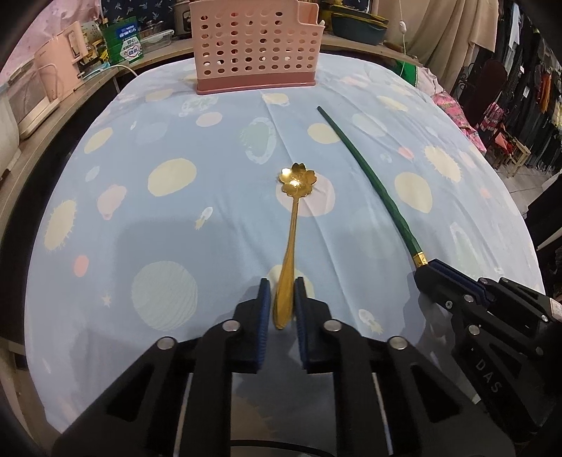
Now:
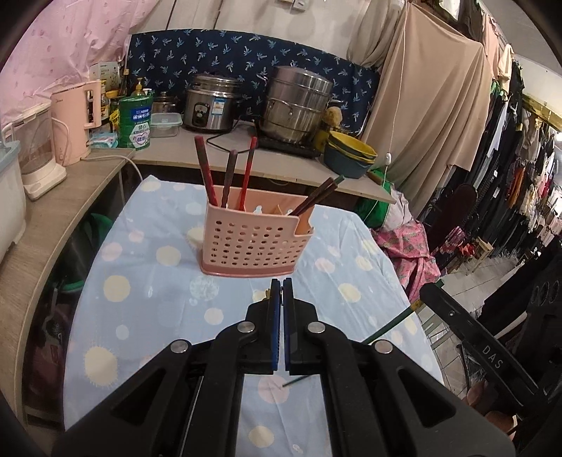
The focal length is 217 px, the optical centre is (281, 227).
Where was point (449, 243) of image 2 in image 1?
[488, 119]
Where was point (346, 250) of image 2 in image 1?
[377, 79]
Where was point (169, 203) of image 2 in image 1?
[165, 72]
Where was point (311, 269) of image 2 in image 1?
[338, 83]
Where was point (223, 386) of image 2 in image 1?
on the gripper
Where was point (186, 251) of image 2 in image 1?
[181, 87]
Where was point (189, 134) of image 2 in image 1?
[184, 40]
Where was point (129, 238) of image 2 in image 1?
[119, 102]
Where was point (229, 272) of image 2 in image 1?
[231, 84]
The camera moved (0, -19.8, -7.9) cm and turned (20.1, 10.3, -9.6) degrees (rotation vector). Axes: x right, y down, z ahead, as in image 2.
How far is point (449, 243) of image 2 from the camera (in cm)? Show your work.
Match in image 1: (488, 119)
Lens distortion: too large to triangulate
Estimated depth ~ 95.3 cm
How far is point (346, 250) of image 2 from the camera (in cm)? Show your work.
Match in image 1: (377, 79)
Lens distortion: too large to triangulate
Estimated depth ~ 54.0 cm
